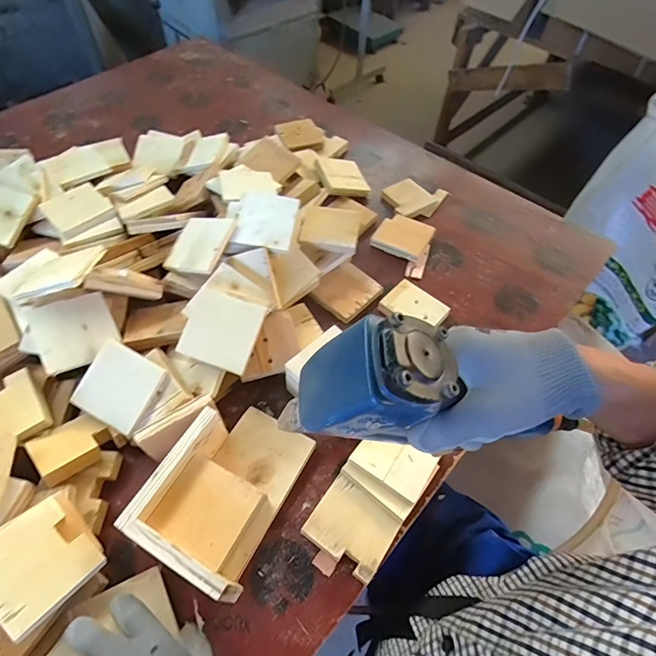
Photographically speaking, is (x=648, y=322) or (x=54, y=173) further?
(x=648, y=322)

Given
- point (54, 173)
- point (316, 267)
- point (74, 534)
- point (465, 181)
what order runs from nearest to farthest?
point (74, 534), point (316, 267), point (54, 173), point (465, 181)

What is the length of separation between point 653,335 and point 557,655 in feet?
5.127

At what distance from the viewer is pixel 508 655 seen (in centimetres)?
27.7

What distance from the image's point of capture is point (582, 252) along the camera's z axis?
732 millimetres

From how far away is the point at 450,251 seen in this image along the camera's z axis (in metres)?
0.740

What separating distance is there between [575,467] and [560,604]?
35.4cm

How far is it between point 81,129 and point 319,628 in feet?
3.365

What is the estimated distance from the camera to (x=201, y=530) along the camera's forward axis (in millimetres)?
419

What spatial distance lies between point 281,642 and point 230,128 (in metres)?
0.939

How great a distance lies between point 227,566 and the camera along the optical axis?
443 millimetres

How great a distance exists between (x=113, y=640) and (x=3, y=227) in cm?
61.5

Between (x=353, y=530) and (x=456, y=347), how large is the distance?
0.286 metres

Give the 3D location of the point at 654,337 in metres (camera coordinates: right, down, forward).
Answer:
(1.146, 0.034, 1.442)

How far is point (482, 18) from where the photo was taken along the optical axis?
1.211 metres

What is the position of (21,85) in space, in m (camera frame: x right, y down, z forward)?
(-1.315, -1.037, 1.760)

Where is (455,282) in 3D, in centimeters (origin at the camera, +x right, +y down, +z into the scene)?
(21.7, -7.7, 70.0)

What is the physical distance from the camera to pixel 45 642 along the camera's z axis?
41.7 centimetres

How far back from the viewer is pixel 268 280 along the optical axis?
0.582m

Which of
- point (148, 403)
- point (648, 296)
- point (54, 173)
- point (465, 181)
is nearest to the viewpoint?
point (148, 403)

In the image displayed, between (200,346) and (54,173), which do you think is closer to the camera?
(200,346)

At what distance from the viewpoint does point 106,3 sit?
1753 millimetres

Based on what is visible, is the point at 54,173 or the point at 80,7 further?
the point at 80,7
